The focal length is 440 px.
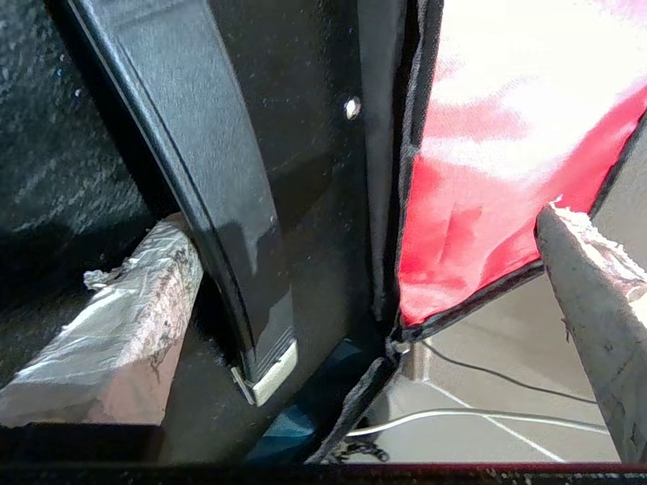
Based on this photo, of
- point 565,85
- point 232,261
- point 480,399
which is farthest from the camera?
point 480,399

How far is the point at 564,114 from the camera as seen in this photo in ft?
0.74

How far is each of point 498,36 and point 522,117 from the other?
0.159 ft

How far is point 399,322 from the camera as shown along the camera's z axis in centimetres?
27.2

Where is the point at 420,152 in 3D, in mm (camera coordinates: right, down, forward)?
(46, -42, 205)

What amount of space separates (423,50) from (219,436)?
181 mm

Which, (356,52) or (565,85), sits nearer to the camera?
(356,52)

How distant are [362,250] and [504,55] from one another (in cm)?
11.5

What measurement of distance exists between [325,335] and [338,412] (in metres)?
0.04

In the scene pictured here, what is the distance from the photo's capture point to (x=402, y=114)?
0.19 m

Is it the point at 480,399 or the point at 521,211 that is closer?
the point at 521,211

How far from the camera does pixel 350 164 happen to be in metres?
0.19

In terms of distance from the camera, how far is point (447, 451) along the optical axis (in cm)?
70.2

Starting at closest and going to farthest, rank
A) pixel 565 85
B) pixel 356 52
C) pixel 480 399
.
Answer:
pixel 356 52, pixel 565 85, pixel 480 399

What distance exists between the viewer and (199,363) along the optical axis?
0.519 ft

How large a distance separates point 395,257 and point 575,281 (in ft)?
0.46

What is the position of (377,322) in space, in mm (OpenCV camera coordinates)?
(35, 51, 277)

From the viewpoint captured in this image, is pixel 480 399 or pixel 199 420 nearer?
pixel 199 420

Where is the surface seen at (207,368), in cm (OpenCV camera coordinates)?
(-4.3, 4.7, 16.3)

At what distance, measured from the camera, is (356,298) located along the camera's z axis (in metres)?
0.26

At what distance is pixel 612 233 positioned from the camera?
1.204 feet

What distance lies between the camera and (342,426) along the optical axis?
0.24 meters

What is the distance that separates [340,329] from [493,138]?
5.24 inches
